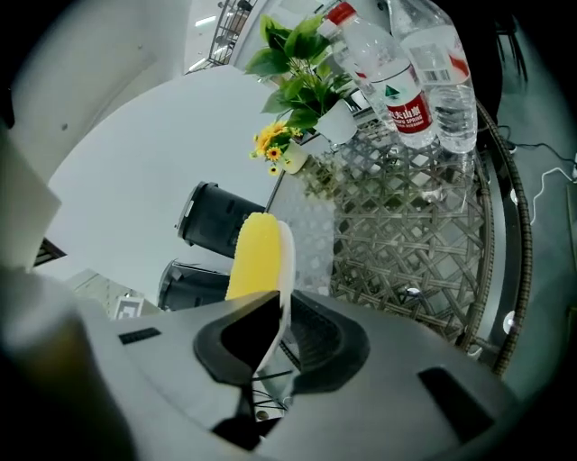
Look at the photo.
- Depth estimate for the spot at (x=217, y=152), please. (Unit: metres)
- Judging by eye, the spot at (x=217, y=152) is 1.60 meters from the camera.
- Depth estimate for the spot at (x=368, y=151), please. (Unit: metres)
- Judging by eye, the spot at (x=368, y=151) is 0.25 meters from the camera.
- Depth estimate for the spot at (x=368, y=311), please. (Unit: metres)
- Judging by eye, the spot at (x=368, y=311) is 0.06 meters from the camera.
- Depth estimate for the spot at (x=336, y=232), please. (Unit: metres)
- Judging by eye, the spot at (x=336, y=232) is 0.25 meters from the camera.
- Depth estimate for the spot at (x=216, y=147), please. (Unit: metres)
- Judging by eye, the spot at (x=216, y=147) is 1.59 meters from the camera.
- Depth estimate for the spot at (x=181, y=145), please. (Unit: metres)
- Judging by eye, the spot at (x=181, y=145) is 1.32 meters from the camera.
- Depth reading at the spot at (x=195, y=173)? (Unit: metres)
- The z-distance from the camera to the spot at (x=195, y=173) is 1.45 meters.
